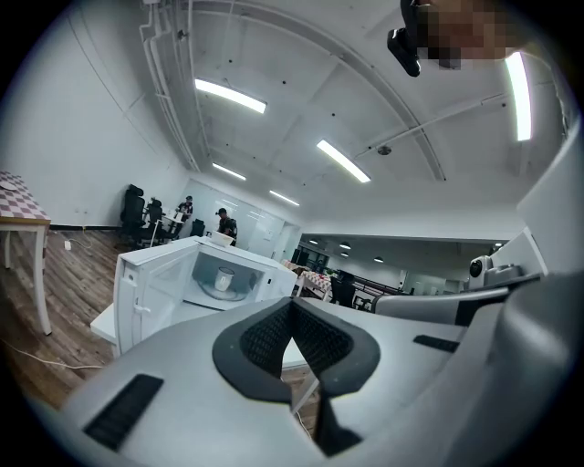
distance camera point 226,161
=> I'd say 4.97 meters.
Point 305,185 is how far from the camera?
=> Estimated at 5.46 meters.
How far into the scene is point 261,205, counting from the camera?
=> Estimated at 5.62 meters.
Checking: how far is point 349,199 from my camera right now?
=> 4.39 meters from the camera.
What distance separates point 377,176 from the camera?
=> 3.13 meters.
Point 301,150 is further than point 189,289 by how much?
=> Something like 3.01 meters.
In the actual world, point 305,185 is how far from point 301,150?
=> ~2.05 meters
